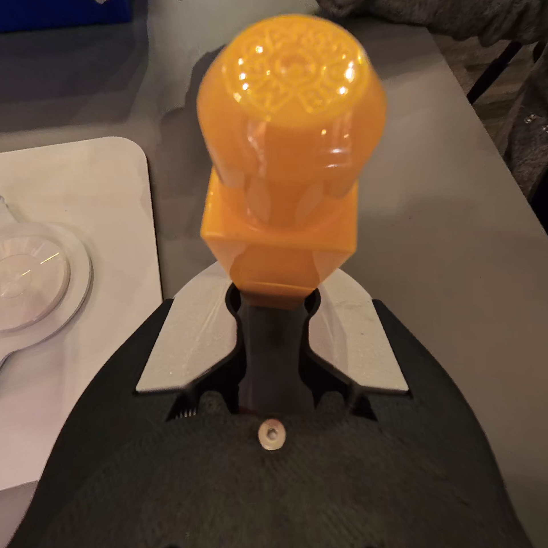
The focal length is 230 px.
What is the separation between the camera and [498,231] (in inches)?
7.07

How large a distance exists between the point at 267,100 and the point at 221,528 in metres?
0.065

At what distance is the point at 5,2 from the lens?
20.1cm

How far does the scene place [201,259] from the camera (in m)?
0.166

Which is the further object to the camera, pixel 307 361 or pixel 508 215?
pixel 508 215

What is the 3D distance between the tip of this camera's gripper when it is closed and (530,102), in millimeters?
324

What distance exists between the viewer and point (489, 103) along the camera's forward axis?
1.338 metres

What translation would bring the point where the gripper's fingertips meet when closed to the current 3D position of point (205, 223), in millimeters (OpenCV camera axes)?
(-15, -1, -92)

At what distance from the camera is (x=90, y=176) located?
0.178 metres

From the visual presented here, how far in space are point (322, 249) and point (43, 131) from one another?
10.73 inches

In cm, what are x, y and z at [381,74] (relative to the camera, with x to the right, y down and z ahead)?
(10.4, -19.3, 22.3)

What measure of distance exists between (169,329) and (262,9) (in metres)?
0.344

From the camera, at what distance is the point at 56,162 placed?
18.1 cm

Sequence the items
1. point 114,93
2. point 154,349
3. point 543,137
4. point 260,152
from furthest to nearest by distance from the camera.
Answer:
point 543,137 > point 114,93 > point 154,349 > point 260,152

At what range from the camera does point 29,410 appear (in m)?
0.133

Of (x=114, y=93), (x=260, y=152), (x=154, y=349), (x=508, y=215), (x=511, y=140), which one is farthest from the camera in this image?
(x=511, y=140)

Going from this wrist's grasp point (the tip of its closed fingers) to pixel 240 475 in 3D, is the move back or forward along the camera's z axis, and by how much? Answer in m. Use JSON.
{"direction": "back", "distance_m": 0.100}

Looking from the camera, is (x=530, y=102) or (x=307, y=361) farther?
(x=530, y=102)

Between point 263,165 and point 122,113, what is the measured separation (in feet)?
0.803

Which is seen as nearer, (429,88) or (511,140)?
(429,88)

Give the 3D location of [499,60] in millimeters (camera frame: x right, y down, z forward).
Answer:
(514, -487, 525)

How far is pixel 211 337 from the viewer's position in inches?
2.97

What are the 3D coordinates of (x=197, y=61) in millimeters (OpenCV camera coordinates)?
(-73, -203, 220)

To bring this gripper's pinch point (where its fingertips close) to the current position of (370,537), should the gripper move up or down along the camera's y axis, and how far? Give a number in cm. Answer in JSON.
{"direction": "down", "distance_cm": 5.3}

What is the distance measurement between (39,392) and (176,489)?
0.157 m

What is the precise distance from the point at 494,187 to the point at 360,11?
0.228 m

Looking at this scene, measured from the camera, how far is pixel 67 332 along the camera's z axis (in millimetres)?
146
